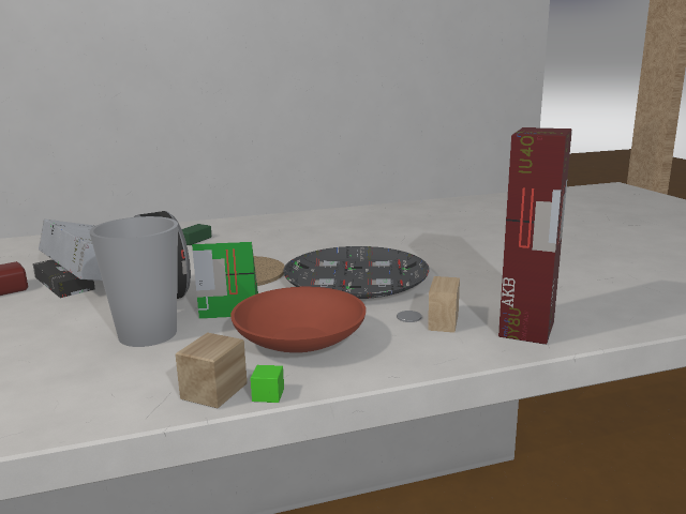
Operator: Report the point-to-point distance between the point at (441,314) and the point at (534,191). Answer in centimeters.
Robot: 12.7
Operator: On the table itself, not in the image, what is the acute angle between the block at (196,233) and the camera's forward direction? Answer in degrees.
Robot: 31
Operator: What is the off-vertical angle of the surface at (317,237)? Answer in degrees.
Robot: 90
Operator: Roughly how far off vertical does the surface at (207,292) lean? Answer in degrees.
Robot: 0
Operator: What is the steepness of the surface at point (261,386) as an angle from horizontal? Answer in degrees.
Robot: 90
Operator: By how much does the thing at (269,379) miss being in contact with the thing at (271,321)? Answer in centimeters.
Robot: 2.4
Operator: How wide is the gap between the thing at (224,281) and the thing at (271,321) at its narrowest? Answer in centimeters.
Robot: 1.6
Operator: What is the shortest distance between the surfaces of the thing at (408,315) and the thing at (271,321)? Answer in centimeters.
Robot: 4.5
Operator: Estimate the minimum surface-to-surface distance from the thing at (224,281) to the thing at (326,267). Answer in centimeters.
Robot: 3.1
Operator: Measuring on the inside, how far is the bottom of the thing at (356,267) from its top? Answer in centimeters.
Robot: 1.0
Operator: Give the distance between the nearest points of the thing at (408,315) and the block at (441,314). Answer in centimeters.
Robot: 0.8
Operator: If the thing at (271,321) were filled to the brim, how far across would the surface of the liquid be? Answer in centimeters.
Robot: 10.3
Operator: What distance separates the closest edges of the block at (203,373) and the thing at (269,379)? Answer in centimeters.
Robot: 1.0
